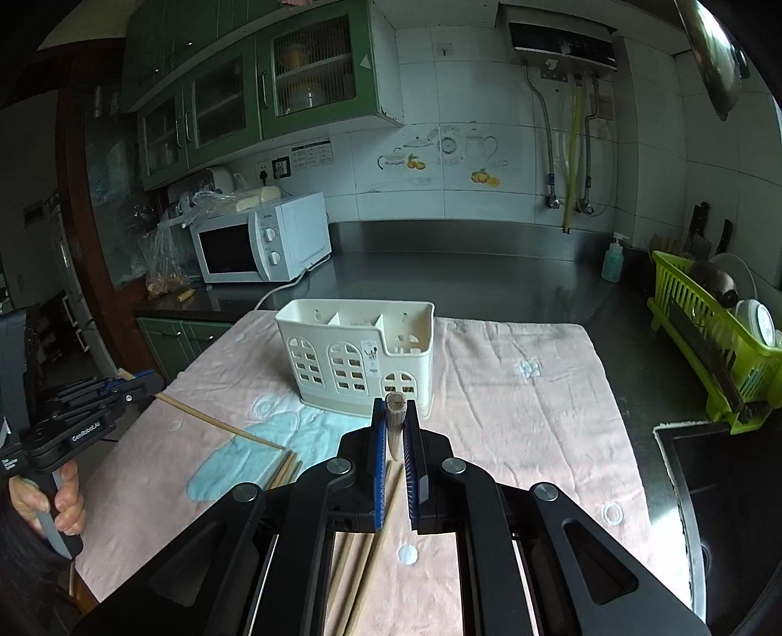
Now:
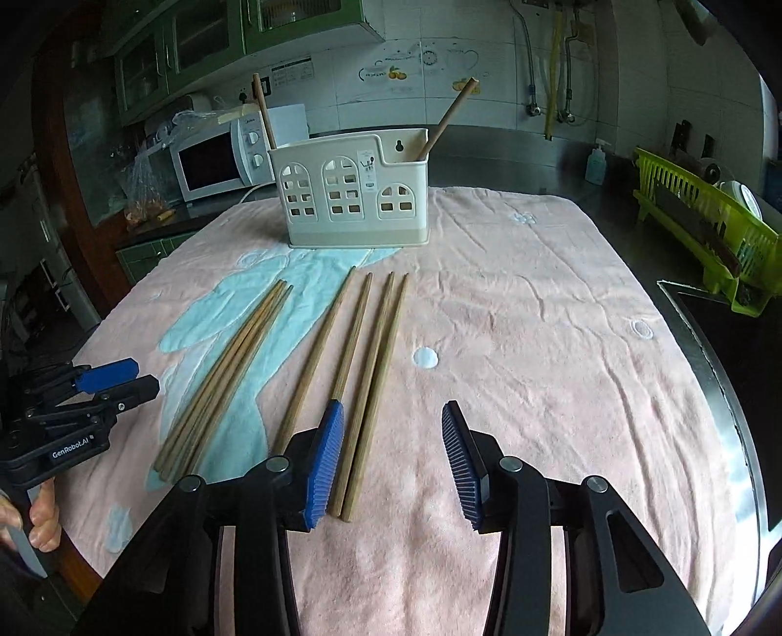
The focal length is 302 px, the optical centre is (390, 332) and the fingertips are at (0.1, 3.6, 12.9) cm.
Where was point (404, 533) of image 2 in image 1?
out of view
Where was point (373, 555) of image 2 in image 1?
out of view
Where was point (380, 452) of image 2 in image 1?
[365, 624]
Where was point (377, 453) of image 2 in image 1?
[363, 624]
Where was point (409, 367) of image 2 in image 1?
[394, 562]
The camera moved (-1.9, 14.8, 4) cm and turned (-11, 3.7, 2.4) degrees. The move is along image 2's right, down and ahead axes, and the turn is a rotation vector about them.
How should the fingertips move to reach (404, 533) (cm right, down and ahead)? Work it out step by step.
Match in image 1: out of view, so can't triangulate
Estimated depth ≈ 13.9 cm
Right of the camera ≈ 0.8 cm
Down from the camera ≈ 11.0 cm
Offset = (right, down, depth) - fingertips = (0.8, 11.0, 13.9) - (0.1, 3.6, 12.9) = (0.7, 7.4, 1.0) cm
Between the fingers? no
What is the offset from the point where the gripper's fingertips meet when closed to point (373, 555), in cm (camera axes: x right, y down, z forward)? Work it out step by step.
Match in image 1: out of view, so can't triangulate
Estimated depth ≈ 13.0 cm
Right of the camera ≈ -0.9 cm
Down from the camera ≈ 12.0 cm
Offset = (right, down, depth) - fingertips = (-0.9, 12.0, 13.0) - (0.1, 3.6, 12.9) = (-1.0, 8.4, 0.1) cm
Between the fingers? no
